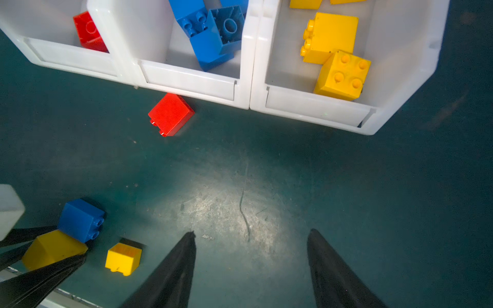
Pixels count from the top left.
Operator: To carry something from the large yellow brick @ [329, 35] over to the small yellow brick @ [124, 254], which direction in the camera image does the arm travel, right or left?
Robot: Left.
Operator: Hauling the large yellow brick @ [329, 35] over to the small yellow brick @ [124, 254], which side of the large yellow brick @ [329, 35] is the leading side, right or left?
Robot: Left.
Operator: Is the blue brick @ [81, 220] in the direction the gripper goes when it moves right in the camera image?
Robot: No.
